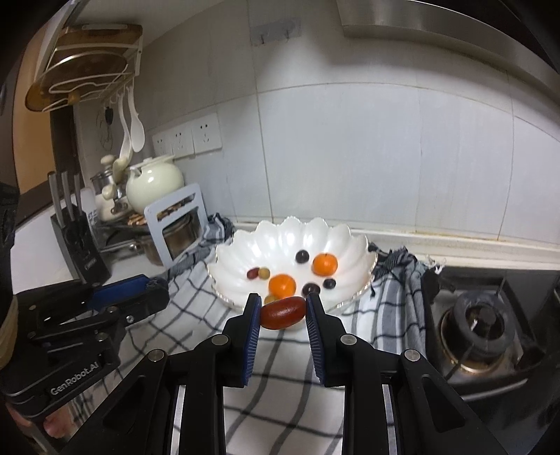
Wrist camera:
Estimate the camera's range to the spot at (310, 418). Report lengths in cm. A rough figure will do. Approximately 18 centimetres.
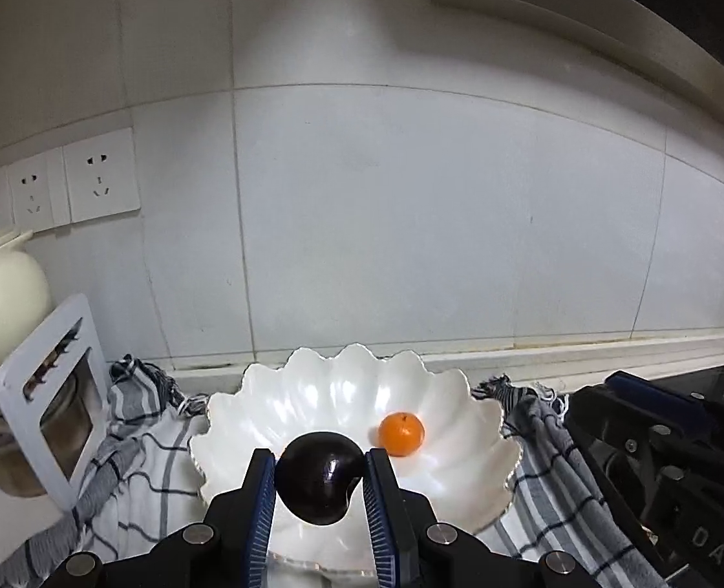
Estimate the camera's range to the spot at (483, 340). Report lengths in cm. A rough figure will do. Approximately 51 centimetres.
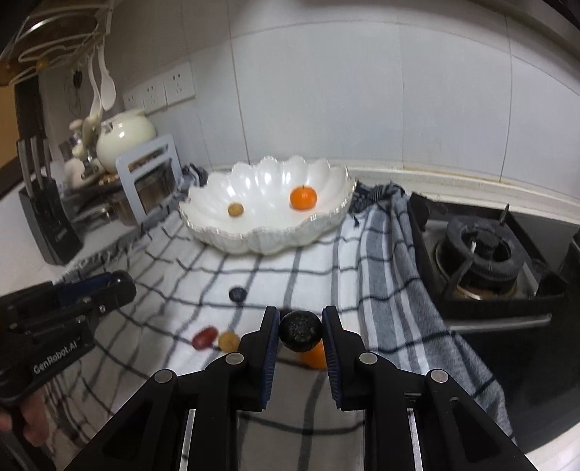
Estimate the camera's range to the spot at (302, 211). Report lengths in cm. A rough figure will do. Approximately 41 centimetres.
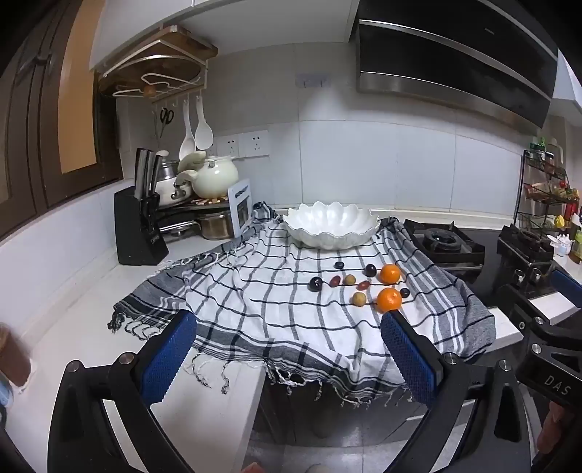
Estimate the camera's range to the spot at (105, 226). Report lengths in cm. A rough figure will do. Approximately 54 centimetres.
